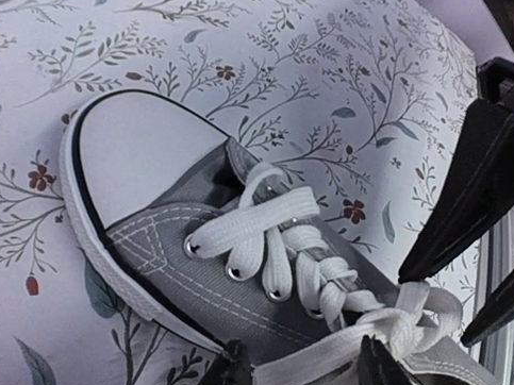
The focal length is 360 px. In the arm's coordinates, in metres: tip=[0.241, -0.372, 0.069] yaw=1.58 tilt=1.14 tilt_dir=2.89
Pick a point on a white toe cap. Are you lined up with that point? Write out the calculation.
White toe cap: pixel (143, 149)
Where the gripper would land if lowered vertically: (305, 355)
Offset right in the image: about -0.057 m
Offset up in the image: about 0.067 m
Image right, in the arm's axes = (cos(yaw), sin(yaw)) = (cos(1.58), sin(1.58)) = (-0.009, 1.000)
Image up, in the arm's axes = (-sin(yaw), cos(yaw)) = (-1.000, -0.009)
Move = offset right * image right + offset up * image up = -0.057 * (-0.009, 1.000) + 0.067 * (-1.000, -0.009) = (-0.066, -0.058) m
Target = tip + move = (0.241, -0.372) + (-0.066, -0.058) = (0.175, -0.430) m
Distance to move = sqrt((-0.066)^2 + (-0.058)^2) = 0.088 m
Lined up (within 0.02 m)? 0.088 >= 0.02, so no
